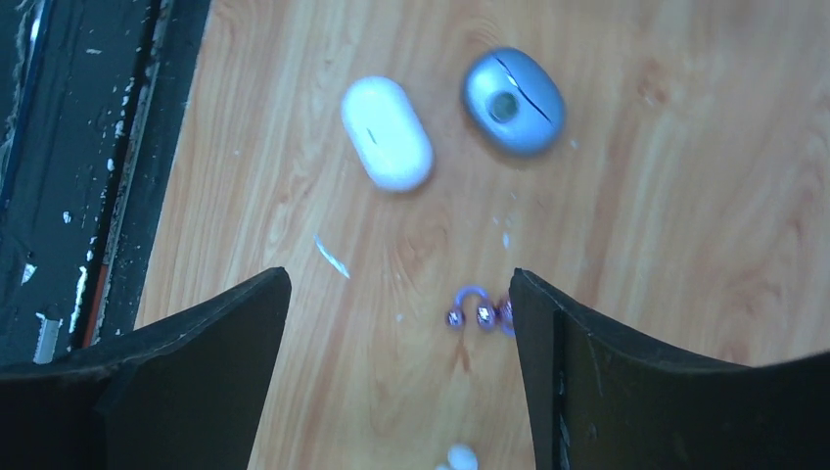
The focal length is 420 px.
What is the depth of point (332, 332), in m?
0.258
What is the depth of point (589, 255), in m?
0.251
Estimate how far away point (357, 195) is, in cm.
25.6
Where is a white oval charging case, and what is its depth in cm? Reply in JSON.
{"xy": [382, 122], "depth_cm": 23.1}
